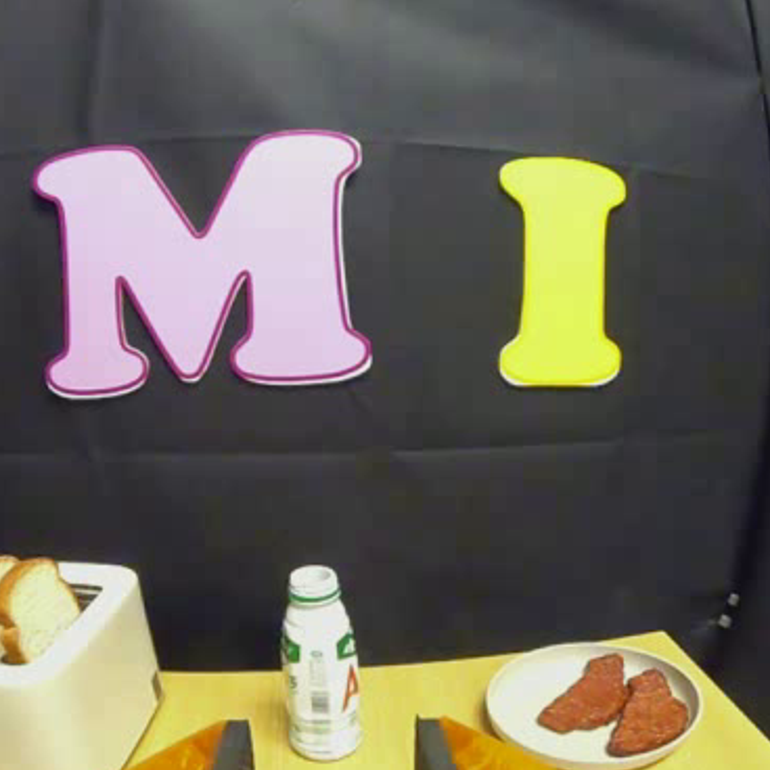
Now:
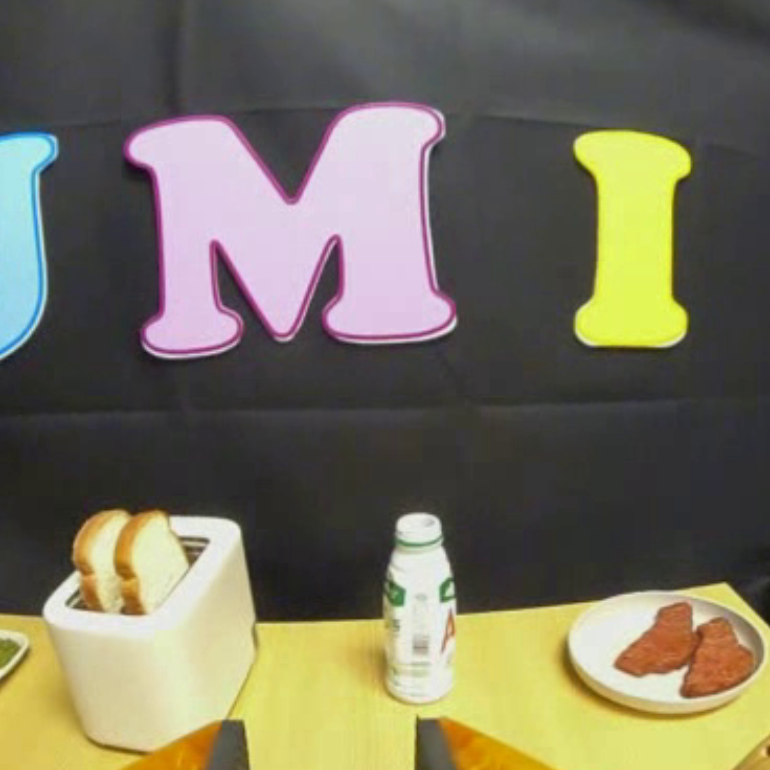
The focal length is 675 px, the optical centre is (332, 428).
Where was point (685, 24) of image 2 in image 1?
[624, 43]
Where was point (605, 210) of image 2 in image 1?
[533, 241]
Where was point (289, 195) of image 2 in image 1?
[198, 229]
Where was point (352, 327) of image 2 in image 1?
[261, 367]
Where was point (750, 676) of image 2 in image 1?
[683, 732]
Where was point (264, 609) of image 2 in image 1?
[168, 658]
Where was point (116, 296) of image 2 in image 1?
[23, 332]
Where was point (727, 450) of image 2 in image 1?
[664, 491]
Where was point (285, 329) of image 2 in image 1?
[192, 369]
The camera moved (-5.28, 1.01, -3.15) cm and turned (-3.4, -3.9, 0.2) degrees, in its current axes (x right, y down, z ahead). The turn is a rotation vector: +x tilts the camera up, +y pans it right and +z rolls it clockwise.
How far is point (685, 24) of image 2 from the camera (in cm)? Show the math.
In image 1: (624, 43)
Lens distortion: too large to triangulate
Estimated depth ≈ 71.6 cm
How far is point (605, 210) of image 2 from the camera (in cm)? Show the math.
In image 1: (533, 241)
Lens distortion: too large to triangulate
Estimated depth ≈ 77.1 cm
